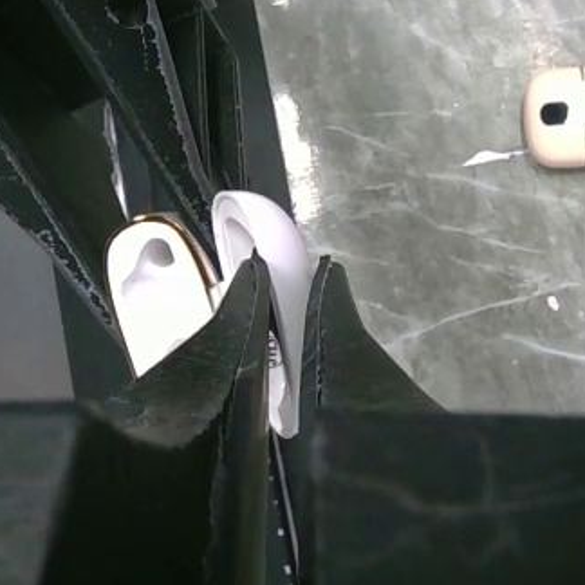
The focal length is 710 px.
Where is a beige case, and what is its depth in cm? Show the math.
Pixel: (569, 114)
Opposite edges: (568, 67), (568, 167)
Size in the image = 167 - 67 = 100 px
Actual size ≈ 5.3 cm
Distance = focal length * actual size / size in the image = 710 * 5.3 / 100 = 37.6 cm
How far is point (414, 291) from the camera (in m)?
0.402
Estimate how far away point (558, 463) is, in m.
0.032
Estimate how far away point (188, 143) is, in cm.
15.3
